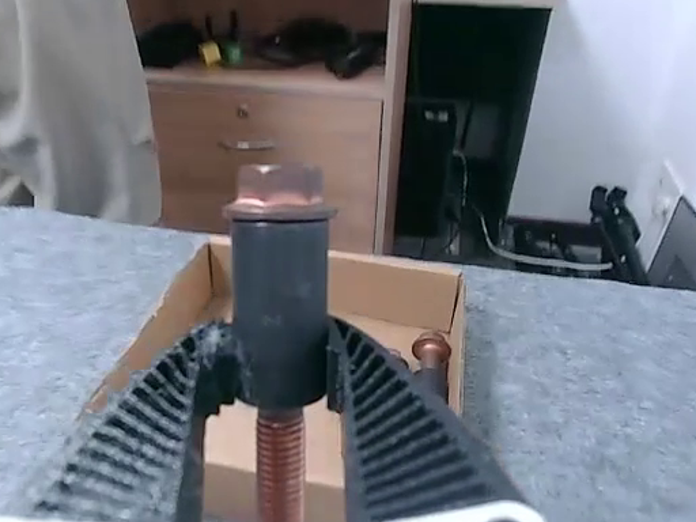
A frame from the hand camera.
Out of the upright bolt-in-sleeve seen at column 280, row 291 and the point at column 494, row 114, which one is the farther away?
[A] the point at column 494, row 114
[B] the upright bolt-in-sleeve seen at column 280, row 291
A
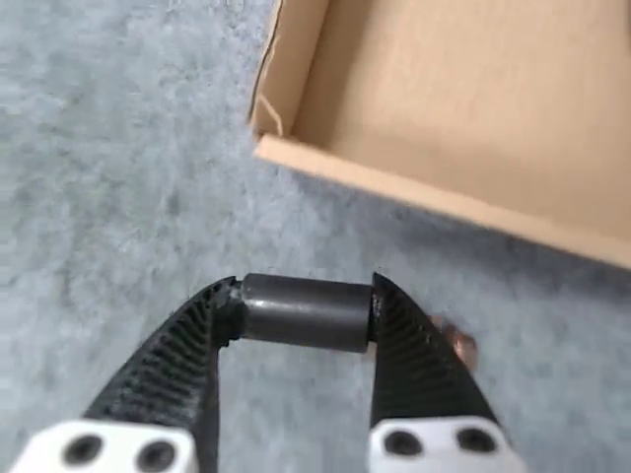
Out of the dark sleeve seen at column 301, row 313 and the cardboard box seen at column 473, row 109, which one is the farther away?
[A] the dark sleeve
[B] the cardboard box
B
